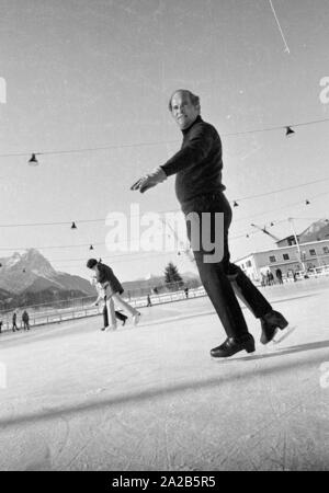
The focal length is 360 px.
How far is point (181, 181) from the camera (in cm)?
251.5
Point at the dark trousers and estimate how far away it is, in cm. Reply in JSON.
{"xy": [224, 270], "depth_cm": 244.4}
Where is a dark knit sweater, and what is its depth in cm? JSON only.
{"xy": [196, 162], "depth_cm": 232.1}
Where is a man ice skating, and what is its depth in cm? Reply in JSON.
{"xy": [211, 199], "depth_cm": 247.5}
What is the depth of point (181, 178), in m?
2.515
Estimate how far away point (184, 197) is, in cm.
250.1
